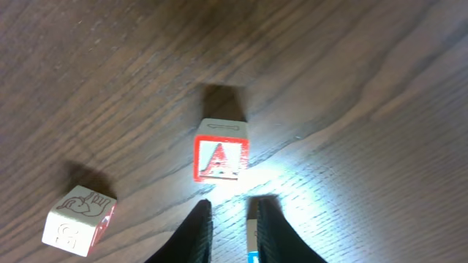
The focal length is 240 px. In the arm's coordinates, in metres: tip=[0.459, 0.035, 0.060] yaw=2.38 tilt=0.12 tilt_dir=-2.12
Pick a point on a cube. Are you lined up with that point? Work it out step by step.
Cube: pixel (221, 139)
Spot straight below the gripper: (233, 170)
Error right in the image ≈ -0.007 m
Error up in the image ≈ 0.019 m
Image right, in the arm's axes = (cos(yaw), sin(yaw)) = (cos(2.38), sin(2.38)) = (-0.724, 0.690)
Image up, in the arm's axes = (-sin(yaw), cos(yaw)) = (-0.690, -0.724)
Move = error right × image right + error up × image up = -0.007 × (-0.724, 0.690) + 0.019 × (-0.690, -0.724) = (-0.008, -0.019) m
Target = tip + move = (0.459, 0.035) + (-0.008, -0.019) = (0.451, 0.016) m
Length of the move = √((-0.008)² + (-0.019)²) = 0.021 m
Lined up (within 0.02 m)? 0.021 ≥ 0.02, so no
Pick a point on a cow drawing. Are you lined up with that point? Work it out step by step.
Cow drawing: pixel (88, 205)
Spot straight below the gripper: (233, 170)
Error right in the image ≈ -0.101 m
Error up in the image ≈ -0.037 m
Image right, in the arm's axes = (cos(yaw), sin(yaw)) = (cos(2.38), sin(2.38)) = (-0.724, 0.690)
Image up, in the arm's axes = (-sin(yaw), cos(yaw)) = (-0.690, -0.724)
Move = error right × image right + error up × image up = -0.101 × (-0.724, 0.690) + (-0.037) × (-0.690, -0.724) = (0.099, -0.043) m
Target = tip + move = (0.459, 0.035) + (0.099, -0.043) = (0.558, -0.008) m
Length of the move = √(0.099² + (-0.043)²) = 0.108 m
Lined up (within 0.02 m)? 0.108 ≥ 0.02, so no
